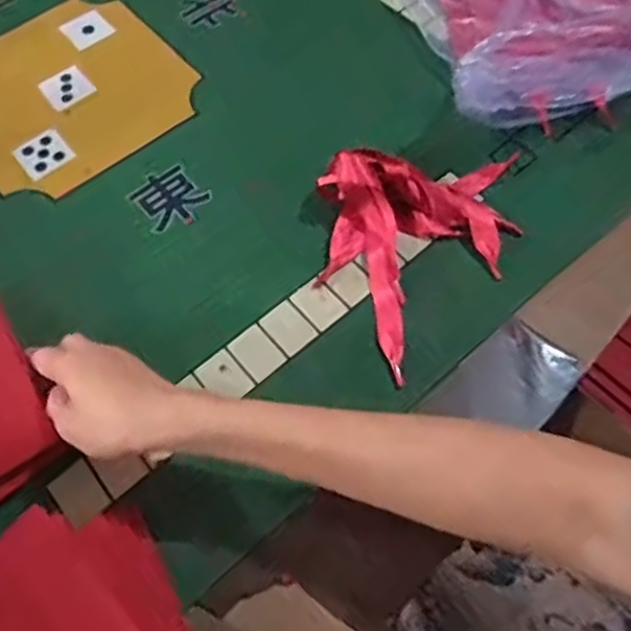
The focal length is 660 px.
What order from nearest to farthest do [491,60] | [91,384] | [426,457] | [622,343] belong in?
1. [426,457]
2. [91,384]
3. [491,60]
4. [622,343]

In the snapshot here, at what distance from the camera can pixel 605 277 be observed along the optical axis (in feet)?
2.037

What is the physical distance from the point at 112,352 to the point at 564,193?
0.470 meters

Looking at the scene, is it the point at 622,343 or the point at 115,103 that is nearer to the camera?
the point at 115,103

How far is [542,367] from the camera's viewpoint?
0.504m

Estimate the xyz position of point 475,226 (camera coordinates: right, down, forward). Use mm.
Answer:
(128, -72, 531)

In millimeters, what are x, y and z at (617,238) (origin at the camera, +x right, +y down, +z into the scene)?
(274, -71, 609)

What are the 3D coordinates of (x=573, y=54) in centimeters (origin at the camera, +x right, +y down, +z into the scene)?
(20.3, -20.6, 51.1)

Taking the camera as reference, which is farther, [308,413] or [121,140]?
[121,140]

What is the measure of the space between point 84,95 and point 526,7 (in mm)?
421

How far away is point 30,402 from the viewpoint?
447 mm

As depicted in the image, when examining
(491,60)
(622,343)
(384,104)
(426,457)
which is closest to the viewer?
(426,457)

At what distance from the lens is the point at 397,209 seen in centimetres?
53.6

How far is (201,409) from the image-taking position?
0.384 metres

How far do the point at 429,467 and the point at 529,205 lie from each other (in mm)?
418

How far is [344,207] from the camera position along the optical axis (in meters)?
0.550

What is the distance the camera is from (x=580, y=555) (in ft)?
1.184

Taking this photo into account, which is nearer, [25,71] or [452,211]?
[452,211]

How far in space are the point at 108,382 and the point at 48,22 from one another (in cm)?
44.4

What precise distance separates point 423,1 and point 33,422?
0.520 m

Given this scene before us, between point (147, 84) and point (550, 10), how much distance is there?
37.5 cm

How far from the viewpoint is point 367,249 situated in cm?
53.0

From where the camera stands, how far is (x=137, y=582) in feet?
1.319
